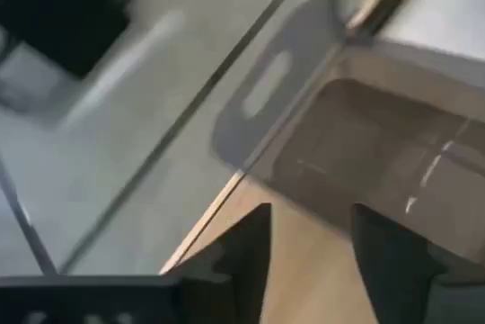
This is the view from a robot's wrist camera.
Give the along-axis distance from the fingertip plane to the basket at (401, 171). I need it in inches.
Approx. 5.7 inches.
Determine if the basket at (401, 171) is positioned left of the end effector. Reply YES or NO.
NO.
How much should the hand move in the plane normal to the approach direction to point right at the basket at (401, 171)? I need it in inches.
3.6 inches to the right / 1.5 inches down.
